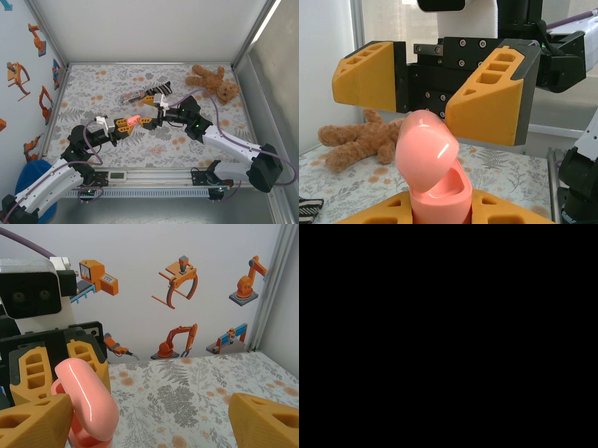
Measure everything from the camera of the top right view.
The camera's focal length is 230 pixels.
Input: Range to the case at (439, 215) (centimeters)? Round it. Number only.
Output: 7
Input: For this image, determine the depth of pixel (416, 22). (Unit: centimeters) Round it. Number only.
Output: 85
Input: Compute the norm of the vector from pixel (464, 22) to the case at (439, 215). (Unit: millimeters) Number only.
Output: 150
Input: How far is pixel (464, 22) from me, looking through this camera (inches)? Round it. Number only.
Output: 7
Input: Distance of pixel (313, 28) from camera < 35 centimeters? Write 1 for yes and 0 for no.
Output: 0
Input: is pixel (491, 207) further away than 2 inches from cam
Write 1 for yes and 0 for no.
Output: 1
